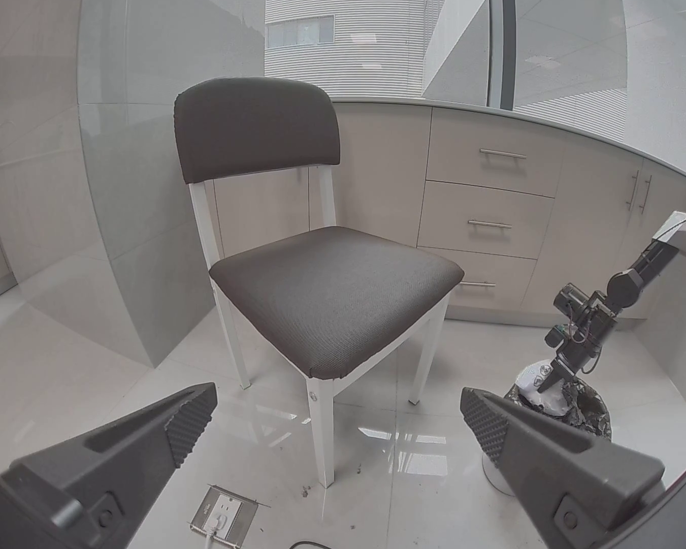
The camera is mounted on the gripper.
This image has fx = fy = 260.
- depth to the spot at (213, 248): 50cm
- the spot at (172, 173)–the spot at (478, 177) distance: 97cm
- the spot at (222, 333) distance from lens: 94cm
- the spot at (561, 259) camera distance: 79cm
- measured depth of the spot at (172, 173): 71cm
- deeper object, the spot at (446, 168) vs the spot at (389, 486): the spot at (446, 168)
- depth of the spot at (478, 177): 73cm
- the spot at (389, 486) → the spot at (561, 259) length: 92cm
